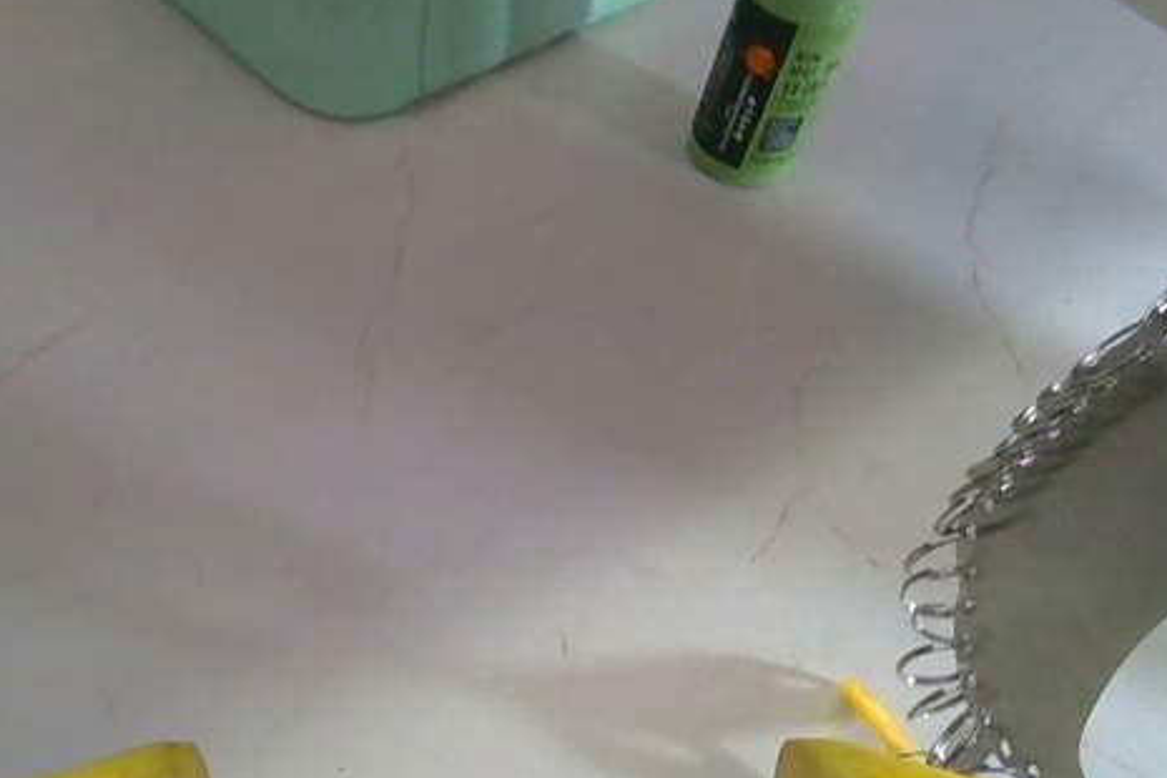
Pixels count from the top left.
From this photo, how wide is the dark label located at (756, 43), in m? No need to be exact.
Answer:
0.03 metres.
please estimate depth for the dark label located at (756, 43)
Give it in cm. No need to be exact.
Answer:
40 centimetres.
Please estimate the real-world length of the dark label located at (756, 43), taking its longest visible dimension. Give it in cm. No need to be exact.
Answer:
7 centimetres.
